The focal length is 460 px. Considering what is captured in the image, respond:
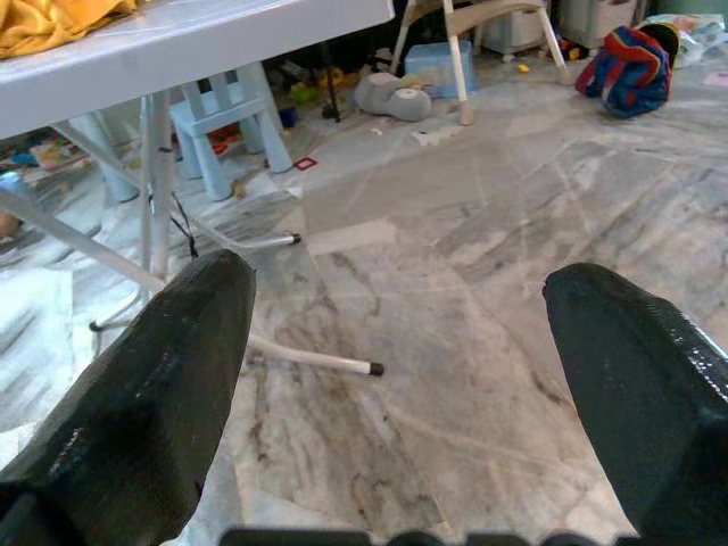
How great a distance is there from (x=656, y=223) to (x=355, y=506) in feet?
3.400

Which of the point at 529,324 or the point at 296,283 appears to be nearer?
the point at 529,324

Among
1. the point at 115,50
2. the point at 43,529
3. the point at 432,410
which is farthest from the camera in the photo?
the point at 432,410

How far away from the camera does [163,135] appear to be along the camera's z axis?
680 mm

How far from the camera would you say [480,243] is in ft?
4.121

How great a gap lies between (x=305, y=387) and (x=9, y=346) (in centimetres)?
89.4

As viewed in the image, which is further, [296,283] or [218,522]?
[296,283]

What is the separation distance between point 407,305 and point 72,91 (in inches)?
33.31

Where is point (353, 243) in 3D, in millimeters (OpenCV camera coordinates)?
(-32, -74, 1337)

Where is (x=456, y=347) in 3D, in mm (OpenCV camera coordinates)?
(203, 171, 1013)

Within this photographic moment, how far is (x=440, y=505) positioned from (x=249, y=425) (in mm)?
411

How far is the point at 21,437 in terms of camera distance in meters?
1.027

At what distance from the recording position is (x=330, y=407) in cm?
95.1

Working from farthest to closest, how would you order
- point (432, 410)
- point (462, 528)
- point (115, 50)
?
point (432, 410) → point (462, 528) → point (115, 50)

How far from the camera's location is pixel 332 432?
2.990 feet

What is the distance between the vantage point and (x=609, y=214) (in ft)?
4.154

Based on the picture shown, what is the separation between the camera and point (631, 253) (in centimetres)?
114.4

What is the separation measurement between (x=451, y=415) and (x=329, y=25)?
2.354ft

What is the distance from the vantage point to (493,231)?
4.232 feet

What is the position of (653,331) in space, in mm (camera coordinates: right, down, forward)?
(44, 9, 69)

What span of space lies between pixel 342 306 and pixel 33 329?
2.962ft

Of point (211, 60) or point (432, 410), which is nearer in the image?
point (211, 60)

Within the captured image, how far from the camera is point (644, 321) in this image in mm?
71
